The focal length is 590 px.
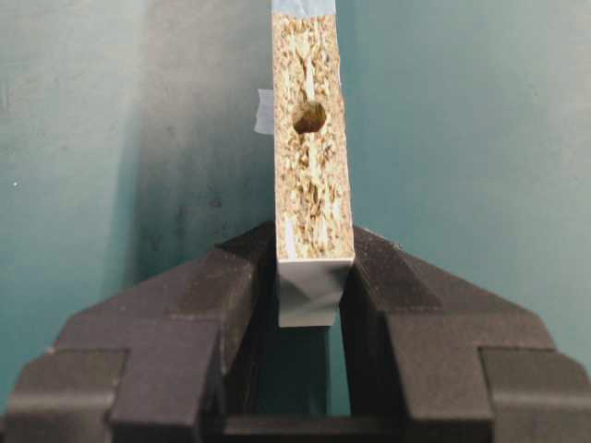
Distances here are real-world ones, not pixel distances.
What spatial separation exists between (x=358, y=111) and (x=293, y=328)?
9.3cm

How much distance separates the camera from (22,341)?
197mm

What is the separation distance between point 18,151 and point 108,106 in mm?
38

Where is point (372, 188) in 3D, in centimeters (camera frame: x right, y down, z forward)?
(3.4, -1.1, 22.5)

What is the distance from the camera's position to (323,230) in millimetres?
140

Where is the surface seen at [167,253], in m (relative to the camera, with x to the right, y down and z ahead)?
(-0.042, 0.013, 0.211)

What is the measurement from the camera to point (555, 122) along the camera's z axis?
24.1cm

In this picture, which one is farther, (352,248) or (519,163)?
(519,163)

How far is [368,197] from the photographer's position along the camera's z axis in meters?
0.223

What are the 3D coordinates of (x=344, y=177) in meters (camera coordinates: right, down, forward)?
(0.015, -0.010, 0.147)

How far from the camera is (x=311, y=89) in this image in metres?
0.160

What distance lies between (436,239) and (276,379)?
0.078m

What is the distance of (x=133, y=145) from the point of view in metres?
0.229

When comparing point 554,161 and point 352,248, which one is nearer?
point 352,248

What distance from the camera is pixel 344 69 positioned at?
24.7 centimetres

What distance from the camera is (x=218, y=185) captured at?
0.222 m

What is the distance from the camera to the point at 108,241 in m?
0.212

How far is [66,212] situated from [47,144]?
0.031 metres

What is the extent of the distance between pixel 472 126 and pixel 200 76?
11.3cm

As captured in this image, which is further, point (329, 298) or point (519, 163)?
point (519, 163)

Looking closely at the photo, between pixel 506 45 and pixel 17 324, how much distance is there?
22.6 centimetres
